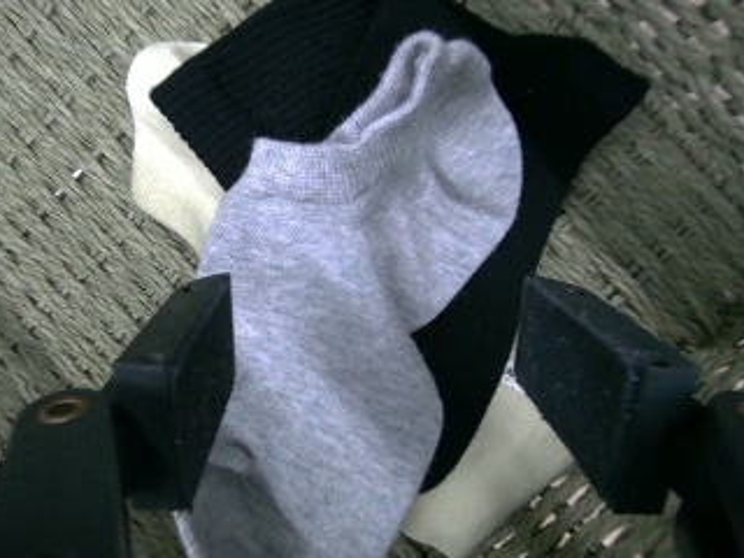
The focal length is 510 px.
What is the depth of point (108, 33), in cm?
17.5
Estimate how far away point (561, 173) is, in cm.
15.7
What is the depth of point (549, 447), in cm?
15.2
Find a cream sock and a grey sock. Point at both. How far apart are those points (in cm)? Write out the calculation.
Cream sock: pixel (177, 191), depth ≈ 16.1 cm
Grey sock: pixel (363, 217), depth ≈ 12.7 cm
Offset across the image ≈ 5.8 cm
Depth offset = 16.1 − 12.7 = 3.4 cm
Distance = √(offset across the image² + depth offset²) = √(5.8² + 3.4²) = 6.7 cm
